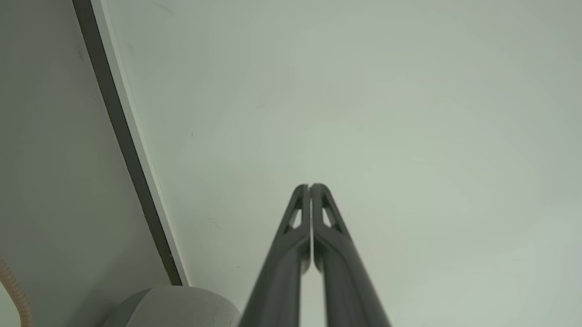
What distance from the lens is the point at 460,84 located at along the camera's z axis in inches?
19.96

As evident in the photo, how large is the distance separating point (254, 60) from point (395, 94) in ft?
0.961

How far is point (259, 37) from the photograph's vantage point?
0.510 metres

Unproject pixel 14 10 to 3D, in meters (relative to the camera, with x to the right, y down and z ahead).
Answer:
(-0.416, -0.229, 0.386)

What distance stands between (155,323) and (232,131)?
1.418ft

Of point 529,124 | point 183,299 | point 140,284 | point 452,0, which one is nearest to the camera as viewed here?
point 452,0

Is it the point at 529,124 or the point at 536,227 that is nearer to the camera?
the point at 529,124

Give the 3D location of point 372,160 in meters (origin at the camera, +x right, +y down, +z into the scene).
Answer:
(0.192, -0.008, 0.630)

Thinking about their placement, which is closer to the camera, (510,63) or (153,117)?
(510,63)

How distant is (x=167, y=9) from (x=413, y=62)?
0.479 metres

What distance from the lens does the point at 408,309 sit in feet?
3.060

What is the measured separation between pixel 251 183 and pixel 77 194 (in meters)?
0.361

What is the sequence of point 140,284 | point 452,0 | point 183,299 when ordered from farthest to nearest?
point 140,284
point 183,299
point 452,0

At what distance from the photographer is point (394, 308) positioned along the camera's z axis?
938 millimetres

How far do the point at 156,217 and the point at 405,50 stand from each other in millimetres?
763

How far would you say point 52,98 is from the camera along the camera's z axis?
469 millimetres

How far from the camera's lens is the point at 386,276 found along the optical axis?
85.1 cm

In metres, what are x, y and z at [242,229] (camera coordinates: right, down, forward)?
(-0.142, 0.194, 0.814)

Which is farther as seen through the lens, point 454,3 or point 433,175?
point 433,175

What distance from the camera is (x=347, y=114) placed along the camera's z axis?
57.5cm

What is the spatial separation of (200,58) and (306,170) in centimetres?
34.3

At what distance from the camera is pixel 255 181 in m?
0.707

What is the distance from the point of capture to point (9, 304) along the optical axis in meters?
0.326
